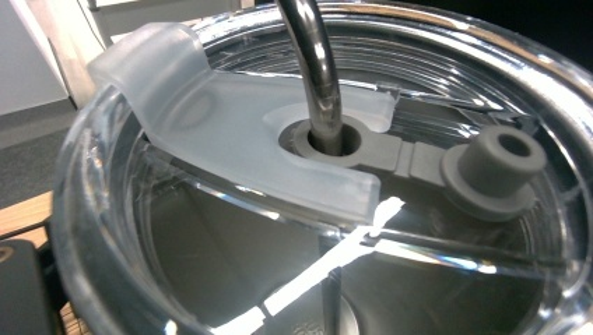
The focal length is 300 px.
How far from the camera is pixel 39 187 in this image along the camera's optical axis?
3.807 ft

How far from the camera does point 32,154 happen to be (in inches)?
50.04

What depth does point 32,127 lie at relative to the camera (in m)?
1.385

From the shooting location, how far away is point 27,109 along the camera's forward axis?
57.15 inches

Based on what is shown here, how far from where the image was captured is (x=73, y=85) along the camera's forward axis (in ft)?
5.244

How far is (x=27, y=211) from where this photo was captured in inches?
14.17

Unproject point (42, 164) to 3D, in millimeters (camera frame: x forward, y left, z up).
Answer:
(1238, 1045, 16)

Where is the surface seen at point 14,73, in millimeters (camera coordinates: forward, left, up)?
(1320, 1233, 414)

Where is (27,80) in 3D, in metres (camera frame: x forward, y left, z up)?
(1.356, 1.213, 0.395)

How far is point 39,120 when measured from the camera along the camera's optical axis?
1416 millimetres

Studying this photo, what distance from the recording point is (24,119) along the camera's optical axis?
1.420m

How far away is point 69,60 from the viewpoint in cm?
177.2
